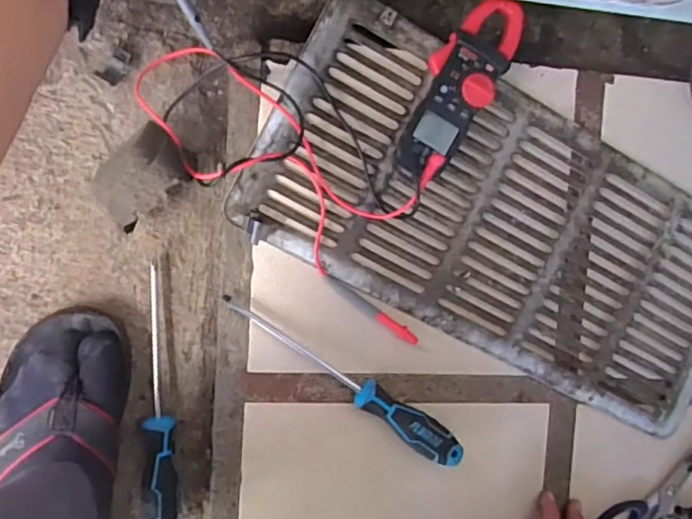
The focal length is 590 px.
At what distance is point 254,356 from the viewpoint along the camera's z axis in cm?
53.0

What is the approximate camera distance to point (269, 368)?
20.90 inches

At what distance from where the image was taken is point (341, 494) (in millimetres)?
565

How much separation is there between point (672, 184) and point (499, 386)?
0.879 feet

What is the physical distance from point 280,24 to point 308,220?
18.7 cm

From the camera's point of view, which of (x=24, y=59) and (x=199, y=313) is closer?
(x=24, y=59)

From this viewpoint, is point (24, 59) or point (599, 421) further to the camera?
point (599, 421)

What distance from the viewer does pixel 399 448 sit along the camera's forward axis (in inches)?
22.24

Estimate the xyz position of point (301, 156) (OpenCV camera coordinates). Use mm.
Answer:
(-38, -89, 510)

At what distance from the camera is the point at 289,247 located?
52.4 centimetres

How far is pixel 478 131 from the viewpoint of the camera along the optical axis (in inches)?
21.14

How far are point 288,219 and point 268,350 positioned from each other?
4.70 inches

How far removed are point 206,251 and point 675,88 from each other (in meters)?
0.475

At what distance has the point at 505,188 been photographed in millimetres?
543

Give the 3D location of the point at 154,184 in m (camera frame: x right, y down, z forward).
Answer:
(-0.152, -0.060, 0.475)

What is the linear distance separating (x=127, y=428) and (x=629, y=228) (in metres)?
0.518

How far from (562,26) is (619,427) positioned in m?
0.410

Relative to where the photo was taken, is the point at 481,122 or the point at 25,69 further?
the point at 481,122

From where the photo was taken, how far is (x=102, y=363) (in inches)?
20.53

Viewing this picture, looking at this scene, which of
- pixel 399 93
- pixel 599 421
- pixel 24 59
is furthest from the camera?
pixel 599 421

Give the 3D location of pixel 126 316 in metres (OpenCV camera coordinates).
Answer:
(-0.202, 0.053, 0.552)

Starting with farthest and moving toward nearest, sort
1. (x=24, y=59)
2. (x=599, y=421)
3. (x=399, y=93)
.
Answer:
1. (x=599, y=421)
2. (x=399, y=93)
3. (x=24, y=59)

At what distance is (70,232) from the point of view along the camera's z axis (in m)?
0.538
